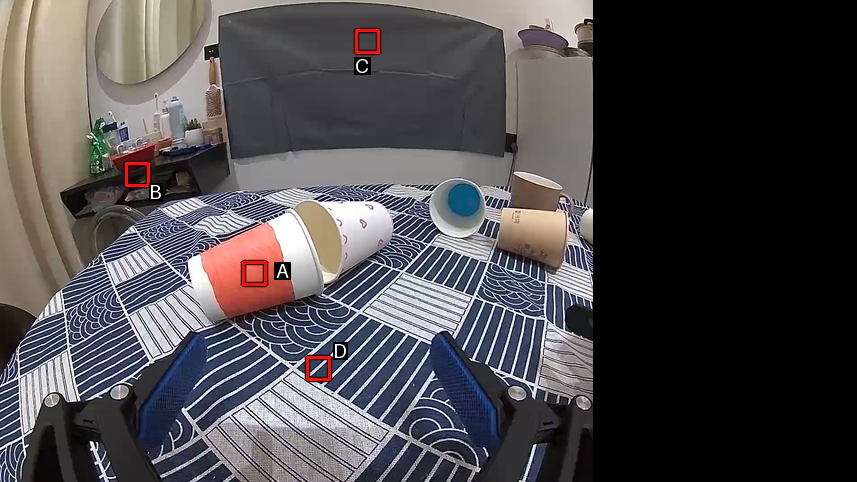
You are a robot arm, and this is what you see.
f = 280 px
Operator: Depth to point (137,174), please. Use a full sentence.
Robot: The distance between the lens and point (137,174) is 79.6 centimeters.
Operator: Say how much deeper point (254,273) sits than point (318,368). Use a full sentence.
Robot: Depth-wise, point (254,273) exceeds point (318,368) by 2.6 centimeters.
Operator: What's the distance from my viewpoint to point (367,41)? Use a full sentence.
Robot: The photo places point (367,41) at a depth of 80.5 centimeters.
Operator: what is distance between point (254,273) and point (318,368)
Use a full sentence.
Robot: Taking depth into account, point (254,273) and point (318,368) are 7.8 centimeters apart.
